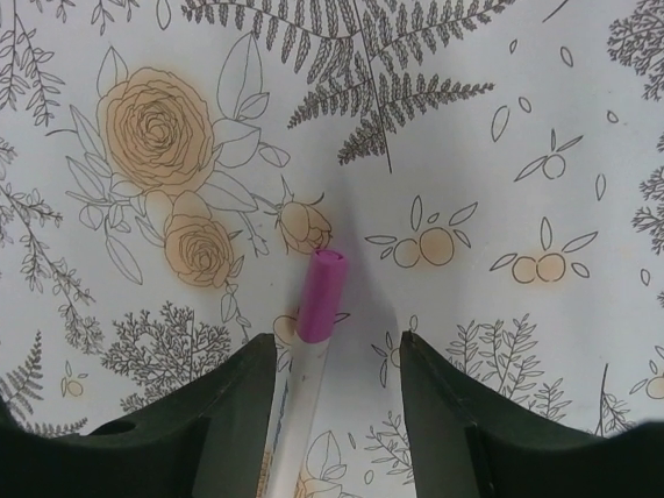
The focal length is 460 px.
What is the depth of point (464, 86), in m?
0.131
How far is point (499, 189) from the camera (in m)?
0.139
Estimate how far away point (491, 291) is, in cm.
15.1
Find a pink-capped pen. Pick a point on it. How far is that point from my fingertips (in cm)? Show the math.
Where the fingertips would meet: at (336, 343), depth ≈ 14.9 cm
Pink-capped pen: at (323, 282), depth ≈ 15.1 cm
Forward = object depth − fingertip depth = 15.1 − 14.9 = 0.2 cm
Right of the fingertips ≈ -0.4 cm
Down from the fingertips ≈ -2.0 cm
Distance = √(forward² + right² + down²) = √(0.2² + (-0.4)² + (-2.0)²) = 2.0 cm
